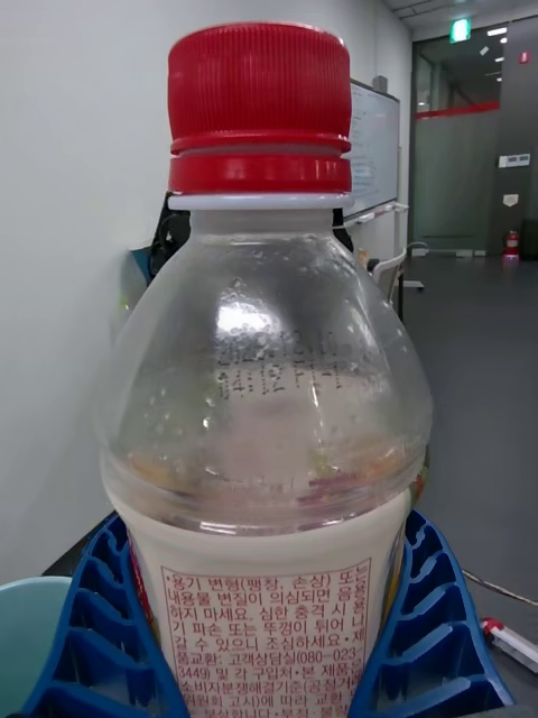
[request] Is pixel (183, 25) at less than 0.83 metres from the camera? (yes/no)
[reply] no
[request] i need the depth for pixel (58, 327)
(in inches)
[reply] 60.6
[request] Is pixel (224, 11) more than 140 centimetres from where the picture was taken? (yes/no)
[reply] yes
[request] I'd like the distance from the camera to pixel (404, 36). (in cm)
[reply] 495.6
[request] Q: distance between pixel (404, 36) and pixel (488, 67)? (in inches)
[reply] 42.5
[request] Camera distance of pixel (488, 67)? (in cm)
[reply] 511.1
